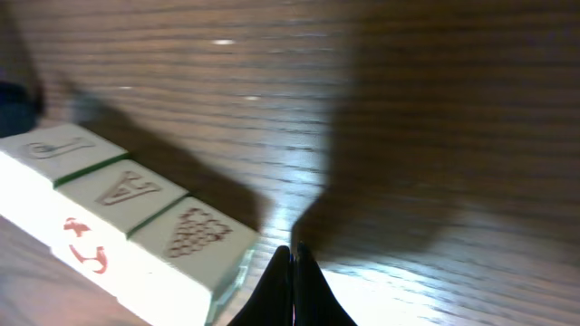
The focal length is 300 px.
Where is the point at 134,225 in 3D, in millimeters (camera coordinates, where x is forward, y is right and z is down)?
(87, -46, 19)

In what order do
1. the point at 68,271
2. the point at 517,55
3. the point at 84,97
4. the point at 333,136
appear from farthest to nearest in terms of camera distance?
the point at 68,271 > the point at 84,97 > the point at 333,136 > the point at 517,55

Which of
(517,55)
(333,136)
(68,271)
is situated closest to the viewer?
(517,55)

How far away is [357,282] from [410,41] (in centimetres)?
7.3

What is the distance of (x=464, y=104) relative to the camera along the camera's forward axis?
0.221 ft

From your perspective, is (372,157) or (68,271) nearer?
(372,157)

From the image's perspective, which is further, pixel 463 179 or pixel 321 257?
pixel 321 257

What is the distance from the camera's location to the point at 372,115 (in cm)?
7.6

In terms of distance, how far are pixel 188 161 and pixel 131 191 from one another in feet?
0.07

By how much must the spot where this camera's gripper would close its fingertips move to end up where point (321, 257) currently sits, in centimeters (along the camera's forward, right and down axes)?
(0.2, 1.1, -0.3)

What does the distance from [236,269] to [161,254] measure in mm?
24

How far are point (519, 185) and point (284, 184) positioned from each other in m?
0.06

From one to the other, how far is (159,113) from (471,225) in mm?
102

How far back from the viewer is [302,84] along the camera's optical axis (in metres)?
0.08

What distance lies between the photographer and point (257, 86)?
0.09 meters

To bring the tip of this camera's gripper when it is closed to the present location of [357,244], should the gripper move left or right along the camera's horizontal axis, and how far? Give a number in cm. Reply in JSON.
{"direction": "right", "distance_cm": 2.2}

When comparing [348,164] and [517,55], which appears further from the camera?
[348,164]

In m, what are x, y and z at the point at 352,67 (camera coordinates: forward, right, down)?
(0.074, 0.017, -0.024)

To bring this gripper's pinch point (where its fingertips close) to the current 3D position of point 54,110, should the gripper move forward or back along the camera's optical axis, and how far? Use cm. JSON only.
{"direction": "forward", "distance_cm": 2.8}

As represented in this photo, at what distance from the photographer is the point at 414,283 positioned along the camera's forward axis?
0.286 ft

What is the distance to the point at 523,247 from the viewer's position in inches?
2.86

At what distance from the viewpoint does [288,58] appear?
79 millimetres

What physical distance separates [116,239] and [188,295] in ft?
0.09

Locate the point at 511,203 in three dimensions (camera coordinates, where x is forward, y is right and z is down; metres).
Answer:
(0.070, 0.054, 0.010)

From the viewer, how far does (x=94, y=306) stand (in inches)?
6.64

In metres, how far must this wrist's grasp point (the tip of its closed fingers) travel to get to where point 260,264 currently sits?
0.02

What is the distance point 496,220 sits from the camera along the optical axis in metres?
0.07
